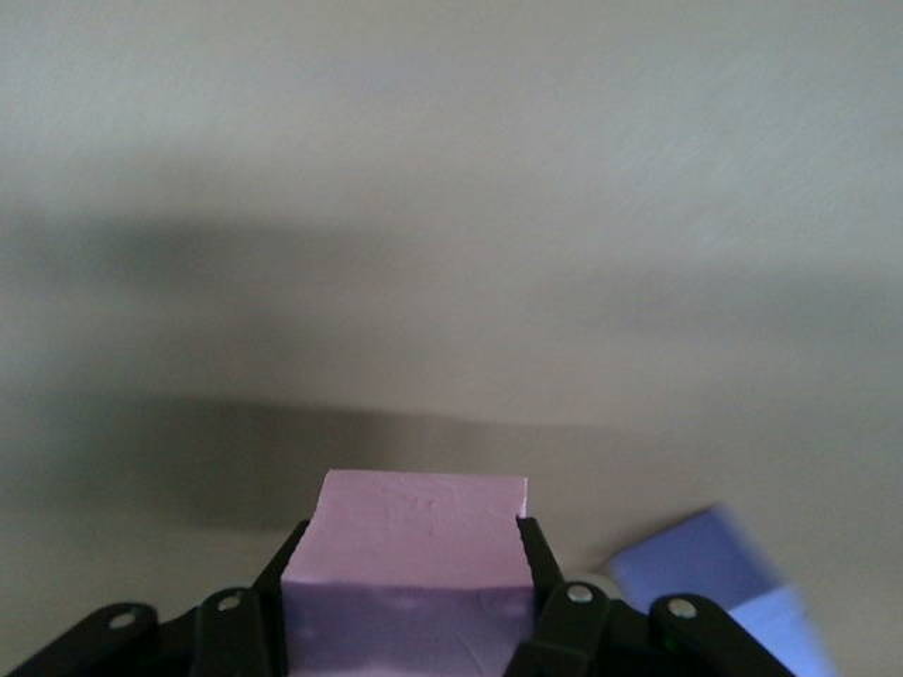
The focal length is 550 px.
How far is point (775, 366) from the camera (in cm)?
24.9
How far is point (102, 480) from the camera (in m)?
0.267
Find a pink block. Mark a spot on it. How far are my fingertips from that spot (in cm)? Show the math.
Where the fingertips would meet: at (419, 539), depth ≈ 16.4 cm
Pink block: at (405, 577), depth ≈ 11.9 cm
Forward = object depth - fingertip depth = 11.9 - 16.4 = -4.5 cm
Right of the fingertips ≈ 0.0 cm
Down from the fingertips ≈ -0.8 cm
Straight-line distance = √(forward² + right² + down²) = √((-4.5)² + 0.0² + (-0.8)²) = 4.6 cm
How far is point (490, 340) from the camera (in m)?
0.247
